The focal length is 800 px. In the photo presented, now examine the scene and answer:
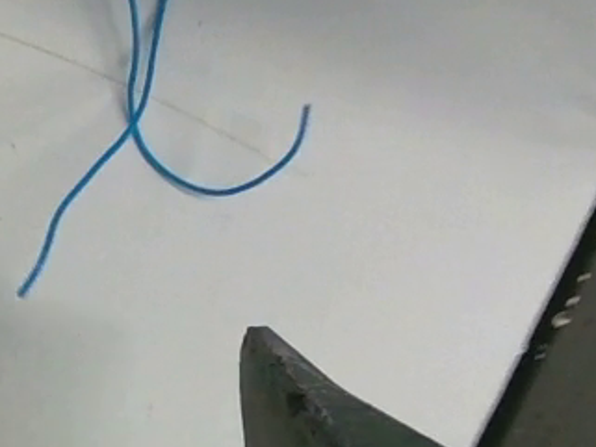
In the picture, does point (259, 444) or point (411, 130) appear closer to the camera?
point (259, 444)

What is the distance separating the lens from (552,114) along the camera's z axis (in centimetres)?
27.9

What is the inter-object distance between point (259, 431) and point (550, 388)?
19.1 cm

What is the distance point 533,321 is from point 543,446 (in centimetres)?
4.5

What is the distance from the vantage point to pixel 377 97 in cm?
25.9

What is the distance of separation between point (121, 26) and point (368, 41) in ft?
0.25

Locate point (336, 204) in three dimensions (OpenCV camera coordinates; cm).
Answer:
(1.1, -0.6, 26.0)

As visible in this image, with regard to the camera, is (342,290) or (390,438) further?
(342,290)

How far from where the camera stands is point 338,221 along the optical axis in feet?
0.86

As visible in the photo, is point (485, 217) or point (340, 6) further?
point (485, 217)

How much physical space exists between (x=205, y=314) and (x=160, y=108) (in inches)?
2.59

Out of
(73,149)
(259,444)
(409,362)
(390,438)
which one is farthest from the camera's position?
(409,362)

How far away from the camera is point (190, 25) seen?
236 mm

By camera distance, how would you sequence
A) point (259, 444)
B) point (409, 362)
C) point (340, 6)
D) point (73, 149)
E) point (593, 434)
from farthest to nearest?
point (593, 434), point (409, 362), point (340, 6), point (73, 149), point (259, 444)

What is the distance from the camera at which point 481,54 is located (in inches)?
10.53

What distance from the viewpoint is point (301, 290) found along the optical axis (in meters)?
0.26

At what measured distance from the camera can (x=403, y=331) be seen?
0.28 m

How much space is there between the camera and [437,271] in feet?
0.90

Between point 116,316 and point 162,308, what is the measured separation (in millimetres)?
15

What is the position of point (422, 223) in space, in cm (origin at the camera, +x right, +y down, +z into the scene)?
(3.8, 0.0, 27.0)

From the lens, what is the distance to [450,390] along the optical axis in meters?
0.28

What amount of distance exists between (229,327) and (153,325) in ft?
0.08

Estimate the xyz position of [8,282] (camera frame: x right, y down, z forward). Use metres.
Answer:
(-0.087, 0.018, 0.229)
